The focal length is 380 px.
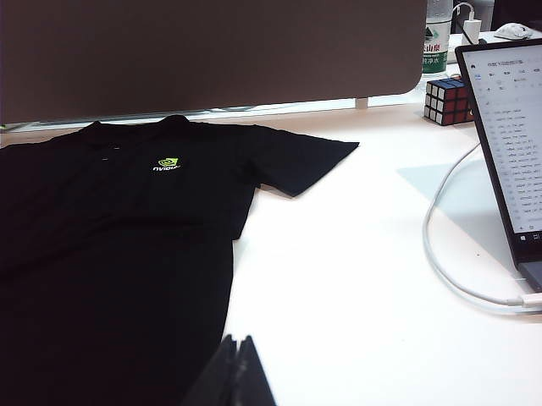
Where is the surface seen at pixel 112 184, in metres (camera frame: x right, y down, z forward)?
(-0.215, -0.022, 0.509)

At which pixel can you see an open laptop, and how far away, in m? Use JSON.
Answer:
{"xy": [508, 144], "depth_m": 0.331}

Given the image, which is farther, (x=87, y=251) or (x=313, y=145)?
(x=313, y=145)

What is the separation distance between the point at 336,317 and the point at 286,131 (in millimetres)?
398

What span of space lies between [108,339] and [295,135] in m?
0.417

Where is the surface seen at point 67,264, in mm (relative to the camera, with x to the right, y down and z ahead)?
(-196, 59, 364)

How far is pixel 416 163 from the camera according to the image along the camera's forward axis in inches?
19.54

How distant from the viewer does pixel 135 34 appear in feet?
2.168

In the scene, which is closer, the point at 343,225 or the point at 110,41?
the point at 343,225

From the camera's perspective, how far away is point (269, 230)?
395 mm

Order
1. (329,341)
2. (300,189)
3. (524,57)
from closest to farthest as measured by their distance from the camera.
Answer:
(329,341)
(524,57)
(300,189)

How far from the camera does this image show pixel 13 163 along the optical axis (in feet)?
1.987

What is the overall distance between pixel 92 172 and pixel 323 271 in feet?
1.253

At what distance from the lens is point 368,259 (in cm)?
34.3

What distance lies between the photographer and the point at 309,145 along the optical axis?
57.6cm

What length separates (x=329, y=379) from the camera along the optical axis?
245 mm

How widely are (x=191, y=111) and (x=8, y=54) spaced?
1.128ft

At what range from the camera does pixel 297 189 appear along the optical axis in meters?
0.463
